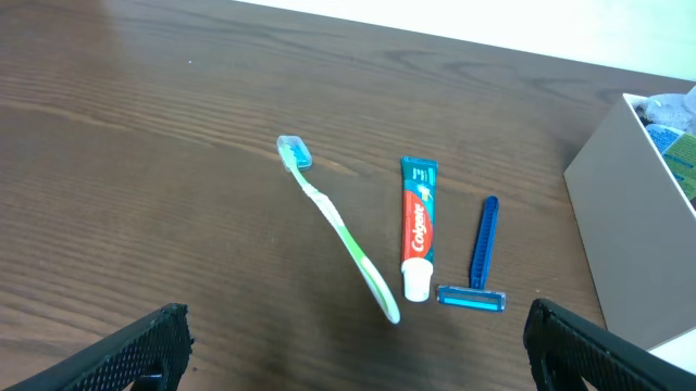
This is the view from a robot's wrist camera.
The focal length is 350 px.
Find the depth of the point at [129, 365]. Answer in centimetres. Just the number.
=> 7.2
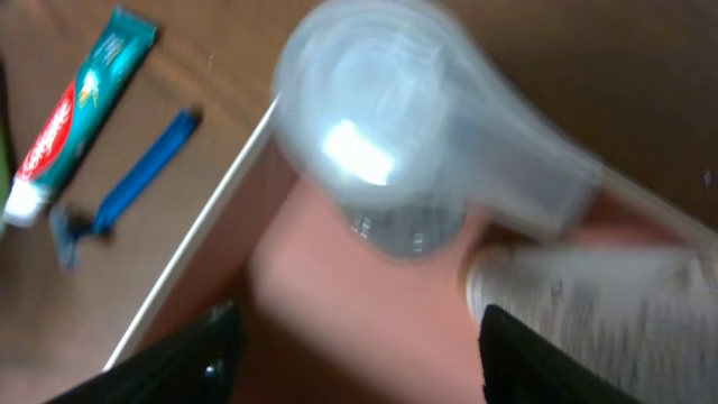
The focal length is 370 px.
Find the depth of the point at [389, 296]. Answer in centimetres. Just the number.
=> 22.1
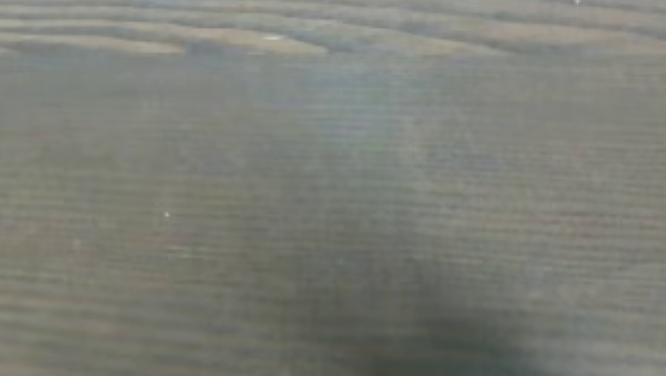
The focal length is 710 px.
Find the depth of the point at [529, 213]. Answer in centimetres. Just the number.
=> 24.6
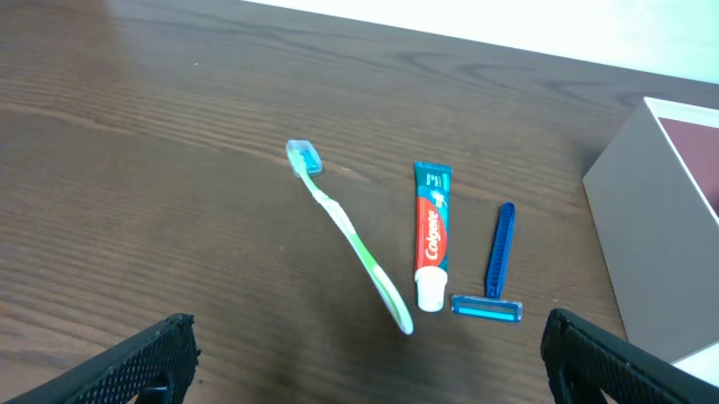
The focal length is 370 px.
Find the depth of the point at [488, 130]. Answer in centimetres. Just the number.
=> 39.3
